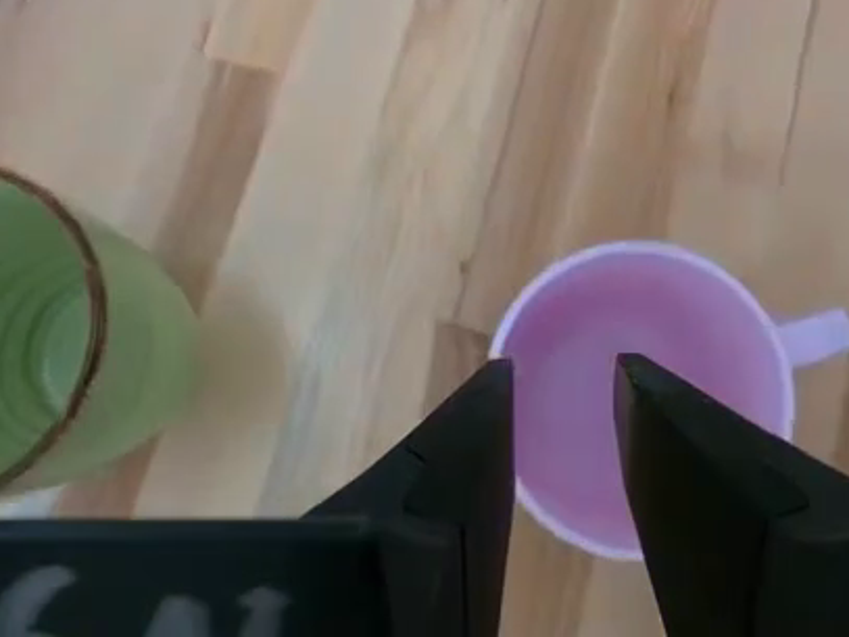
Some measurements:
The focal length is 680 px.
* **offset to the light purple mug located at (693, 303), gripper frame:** Right 5cm / down 3cm / forward 10cm.
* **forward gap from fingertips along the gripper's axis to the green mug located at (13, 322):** 11cm.
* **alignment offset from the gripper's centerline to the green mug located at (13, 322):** Left 18cm / down 4cm.
